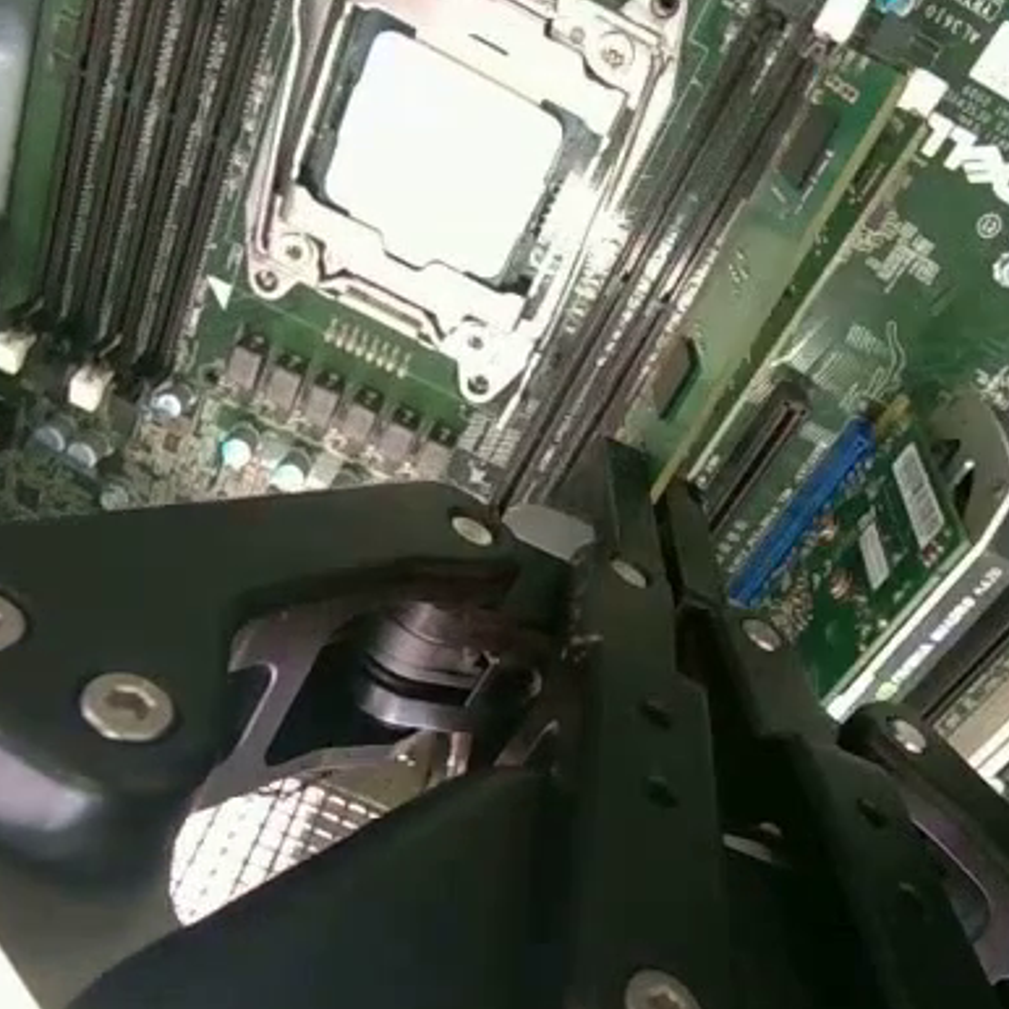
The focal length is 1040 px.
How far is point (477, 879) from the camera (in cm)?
7.8
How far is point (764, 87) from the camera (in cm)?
21.0
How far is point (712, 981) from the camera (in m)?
0.069
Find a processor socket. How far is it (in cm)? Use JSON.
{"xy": [466, 116], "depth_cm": 21.5}
